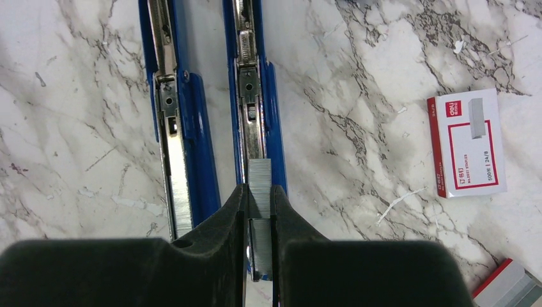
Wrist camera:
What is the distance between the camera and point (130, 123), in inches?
8.1
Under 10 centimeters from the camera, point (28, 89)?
no
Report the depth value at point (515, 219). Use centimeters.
18.9
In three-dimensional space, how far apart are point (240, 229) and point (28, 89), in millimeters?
221
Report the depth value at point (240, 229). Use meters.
0.097
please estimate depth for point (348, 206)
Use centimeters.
19.6
